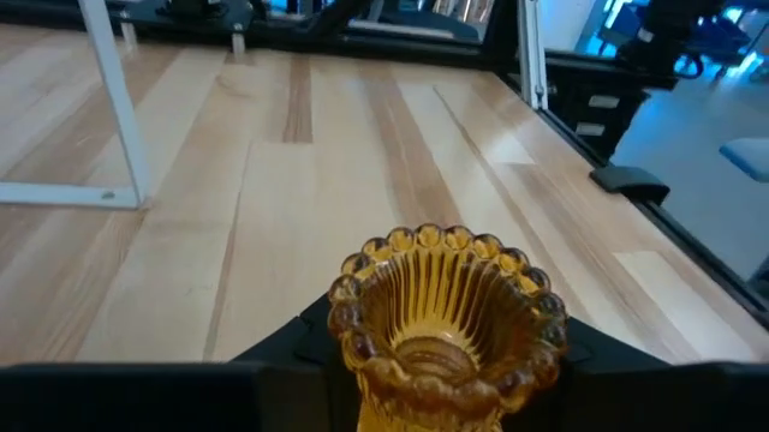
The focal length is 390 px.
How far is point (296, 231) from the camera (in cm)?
22.1
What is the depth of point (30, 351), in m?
0.146
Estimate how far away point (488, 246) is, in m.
0.087
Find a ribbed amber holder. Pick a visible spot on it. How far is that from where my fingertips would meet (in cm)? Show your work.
Where the fingertips would meet: at (423, 288), depth ≈ 11.0 cm
Ribbed amber holder: at (447, 317), depth ≈ 9.0 cm
Forward = object depth − fingertip depth = 9.0 − 11.0 = -2.0 cm
Right of the fingertips ≈ 0.4 cm
Down from the fingertips ≈ 0.4 cm
Straight-line distance = √(forward² + right² + down²) = √((-2.0)² + 0.4² + 0.4²) = 2.1 cm
